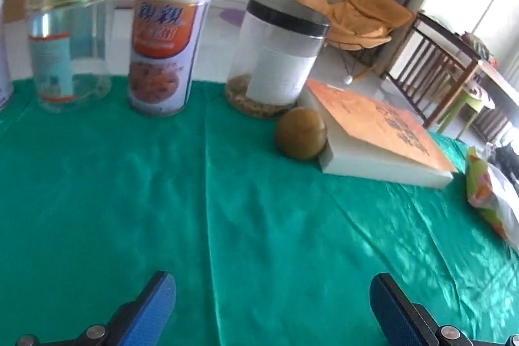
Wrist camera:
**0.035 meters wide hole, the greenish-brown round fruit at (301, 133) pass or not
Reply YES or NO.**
NO

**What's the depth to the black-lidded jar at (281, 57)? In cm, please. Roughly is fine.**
approx. 23 centimeters

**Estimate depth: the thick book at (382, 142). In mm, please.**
approx. 261 millimeters

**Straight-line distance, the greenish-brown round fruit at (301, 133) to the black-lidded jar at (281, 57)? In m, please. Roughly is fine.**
approx. 0.07 meters

